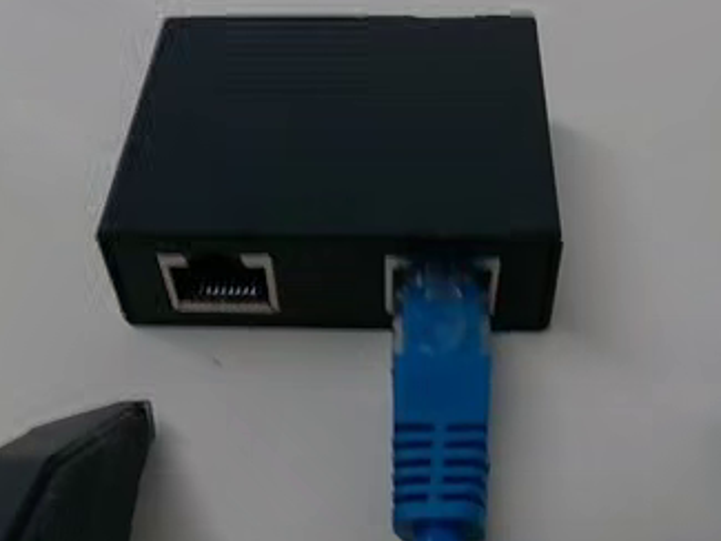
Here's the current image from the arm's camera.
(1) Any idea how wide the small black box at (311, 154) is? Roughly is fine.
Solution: approx. 6 centimeters
